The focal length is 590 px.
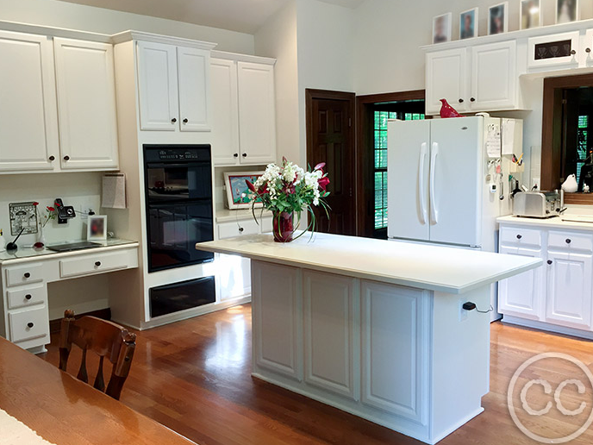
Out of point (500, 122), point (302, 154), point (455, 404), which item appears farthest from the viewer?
point (302, 154)

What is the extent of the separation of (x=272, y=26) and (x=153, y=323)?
3089 mm

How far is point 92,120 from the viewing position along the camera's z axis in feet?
14.9

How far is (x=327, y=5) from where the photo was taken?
232 inches

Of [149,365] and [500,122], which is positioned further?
[500,122]

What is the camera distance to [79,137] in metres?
4.47

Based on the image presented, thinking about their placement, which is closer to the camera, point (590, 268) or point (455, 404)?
point (455, 404)

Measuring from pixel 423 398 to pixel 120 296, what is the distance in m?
2.97

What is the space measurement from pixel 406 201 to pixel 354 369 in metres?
2.24

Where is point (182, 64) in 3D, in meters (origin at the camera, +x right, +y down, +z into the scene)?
(-0.94, -1.30, 4.81)

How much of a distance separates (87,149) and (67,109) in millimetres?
328

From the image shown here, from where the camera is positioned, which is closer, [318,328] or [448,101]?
[318,328]

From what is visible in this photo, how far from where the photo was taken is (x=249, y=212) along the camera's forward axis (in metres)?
5.62

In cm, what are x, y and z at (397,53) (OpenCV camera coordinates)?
(101, -168, 584)

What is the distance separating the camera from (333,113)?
604 centimetres

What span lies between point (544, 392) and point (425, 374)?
3.46 ft

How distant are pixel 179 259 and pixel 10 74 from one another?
74.3 inches

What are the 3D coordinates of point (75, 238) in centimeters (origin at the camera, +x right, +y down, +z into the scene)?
(-182, 13, 482)

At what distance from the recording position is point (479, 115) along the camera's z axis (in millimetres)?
4609

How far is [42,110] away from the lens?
13.9 feet

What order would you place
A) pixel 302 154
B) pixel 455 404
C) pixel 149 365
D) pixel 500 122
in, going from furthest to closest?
pixel 302 154 → pixel 500 122 → pixel 149 365 → pixel 455 404

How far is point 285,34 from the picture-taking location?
225 inches

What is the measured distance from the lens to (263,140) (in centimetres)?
576
